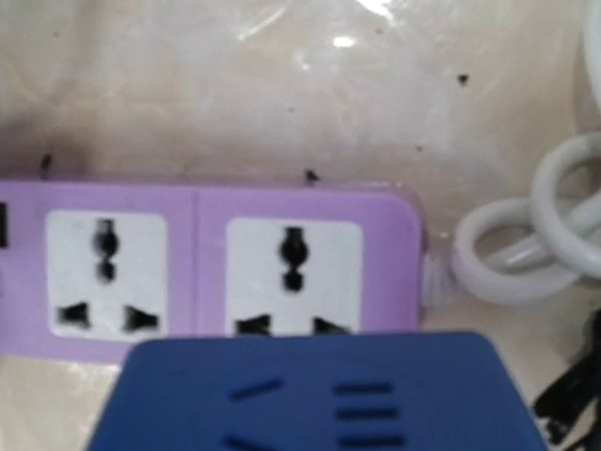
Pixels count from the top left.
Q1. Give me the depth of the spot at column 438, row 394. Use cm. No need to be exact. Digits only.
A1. 9

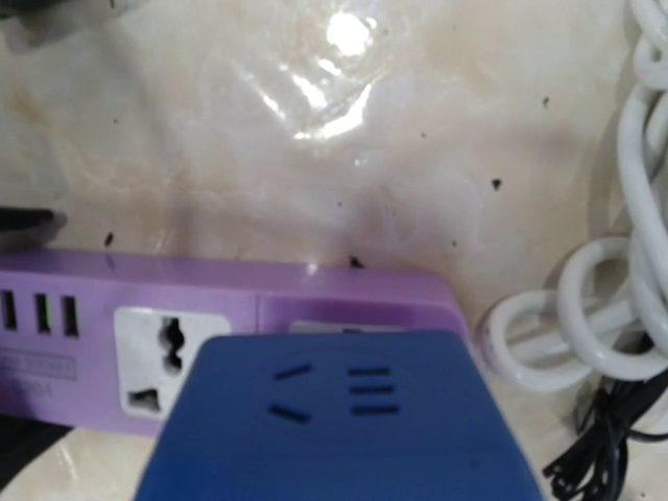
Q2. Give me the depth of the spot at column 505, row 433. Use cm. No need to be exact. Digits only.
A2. 8

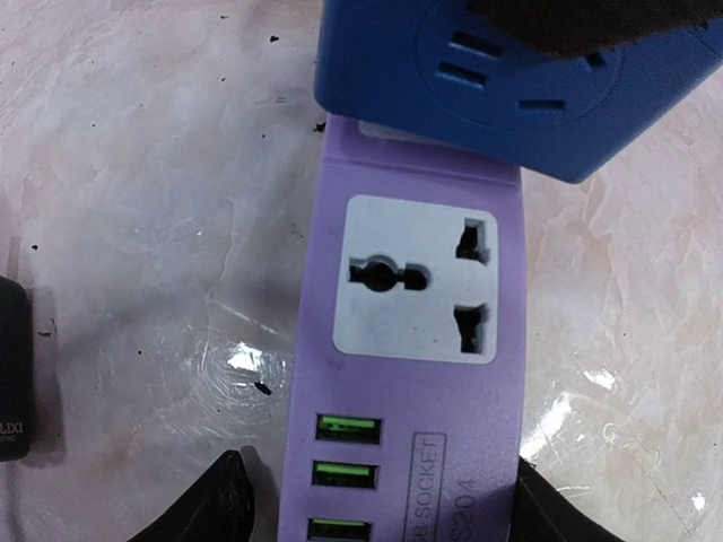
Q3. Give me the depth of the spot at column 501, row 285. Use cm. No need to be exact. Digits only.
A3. 8

